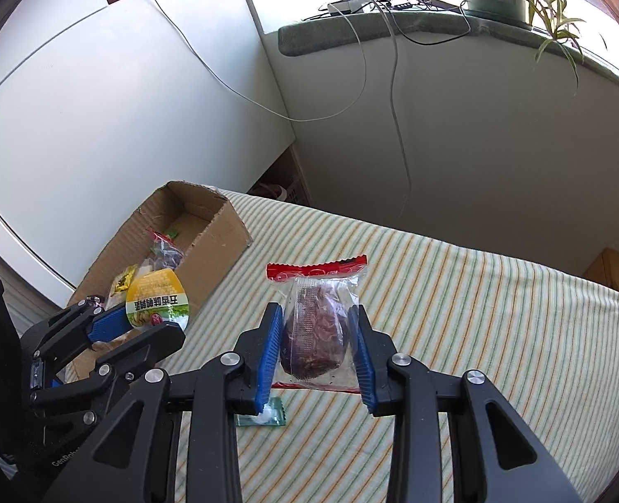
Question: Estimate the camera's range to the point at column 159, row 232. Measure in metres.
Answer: 0.328 m

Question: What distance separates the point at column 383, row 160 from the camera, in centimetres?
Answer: 55.1 cm

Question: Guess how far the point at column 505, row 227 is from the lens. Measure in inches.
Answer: 18.9 in

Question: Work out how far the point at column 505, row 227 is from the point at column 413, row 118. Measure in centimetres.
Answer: 34.5 cm

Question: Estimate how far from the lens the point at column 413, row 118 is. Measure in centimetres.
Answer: 42.7 cm

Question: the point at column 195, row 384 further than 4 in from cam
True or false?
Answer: false

